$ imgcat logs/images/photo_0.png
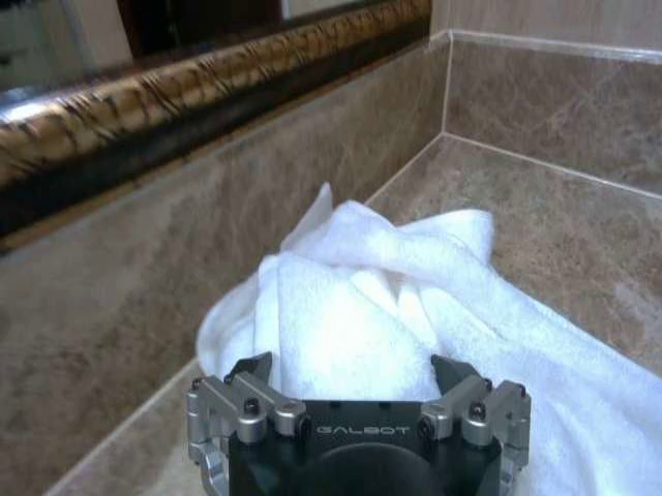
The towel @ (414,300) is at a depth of 231 mm.
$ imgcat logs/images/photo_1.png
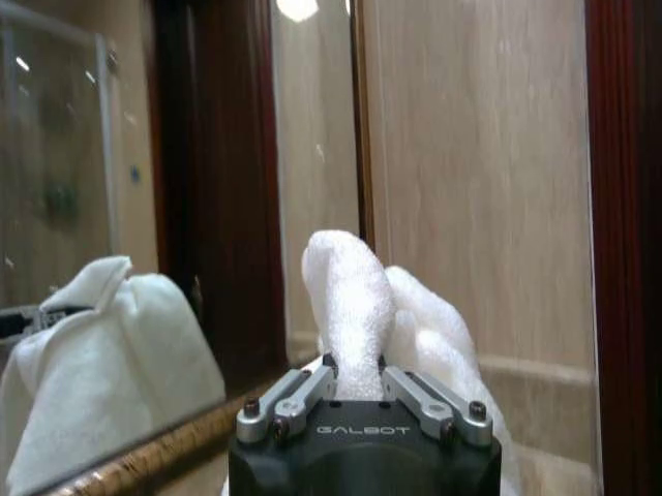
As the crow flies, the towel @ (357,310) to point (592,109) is 562 mm.
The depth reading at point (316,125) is 942 mm.
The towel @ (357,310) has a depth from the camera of 215 mm.
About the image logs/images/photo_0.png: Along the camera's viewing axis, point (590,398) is 191 mm out.
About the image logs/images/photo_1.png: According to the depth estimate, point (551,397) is 602 mm from the camera.
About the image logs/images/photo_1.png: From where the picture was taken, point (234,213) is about 859 mm away.
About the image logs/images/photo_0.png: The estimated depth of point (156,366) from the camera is 244 mm.
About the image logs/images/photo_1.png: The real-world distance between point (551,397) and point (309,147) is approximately 715 mm.
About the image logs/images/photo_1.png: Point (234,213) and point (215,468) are 532 mm apart.
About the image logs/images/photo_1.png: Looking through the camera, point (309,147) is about 955 mm away.
